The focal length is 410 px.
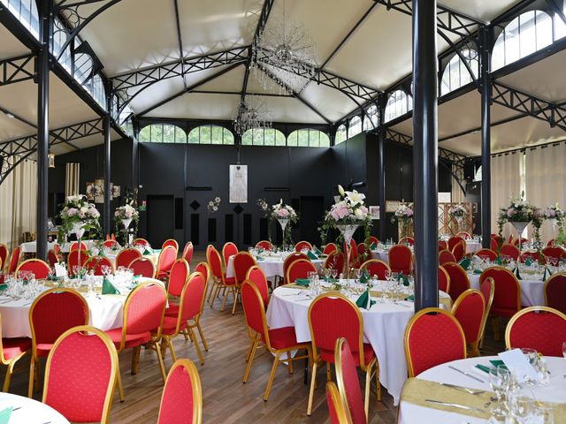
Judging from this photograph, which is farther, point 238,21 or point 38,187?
point 238,21

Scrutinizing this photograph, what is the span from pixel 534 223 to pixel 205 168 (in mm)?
13121

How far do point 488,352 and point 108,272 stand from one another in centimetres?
447

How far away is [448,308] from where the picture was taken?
369 cm

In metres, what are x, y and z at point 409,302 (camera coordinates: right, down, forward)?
(1.15, 0.82, 3.71)

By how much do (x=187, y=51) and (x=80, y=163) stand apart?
23.3ft

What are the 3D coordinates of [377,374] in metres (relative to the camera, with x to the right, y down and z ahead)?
(0.87, 1.50, 3.78)

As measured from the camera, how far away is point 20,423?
154 cm

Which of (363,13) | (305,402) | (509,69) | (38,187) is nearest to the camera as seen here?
(305,402)

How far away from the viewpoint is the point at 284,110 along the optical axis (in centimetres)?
1731

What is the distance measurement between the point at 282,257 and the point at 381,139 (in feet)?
24.9

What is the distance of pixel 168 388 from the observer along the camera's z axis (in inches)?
63.8

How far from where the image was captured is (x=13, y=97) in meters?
9.14

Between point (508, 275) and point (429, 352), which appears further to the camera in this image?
point (508, 275)

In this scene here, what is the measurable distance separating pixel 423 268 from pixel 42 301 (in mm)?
3037

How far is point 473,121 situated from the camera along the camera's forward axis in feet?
41.0

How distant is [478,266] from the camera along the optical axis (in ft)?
19.4

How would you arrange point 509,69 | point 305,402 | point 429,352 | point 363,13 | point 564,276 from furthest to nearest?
1. point 363,13
2. point 509,69
3. point 564,276
4. point 305,402
5. point 429,352

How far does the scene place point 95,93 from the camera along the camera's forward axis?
35.7 feet

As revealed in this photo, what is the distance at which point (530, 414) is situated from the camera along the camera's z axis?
140 centimetres

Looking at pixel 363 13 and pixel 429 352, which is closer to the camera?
pixel 429 352

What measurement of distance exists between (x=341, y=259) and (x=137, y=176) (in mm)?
12916

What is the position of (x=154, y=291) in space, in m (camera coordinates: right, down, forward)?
(-1.15, 0.72, 3.67)
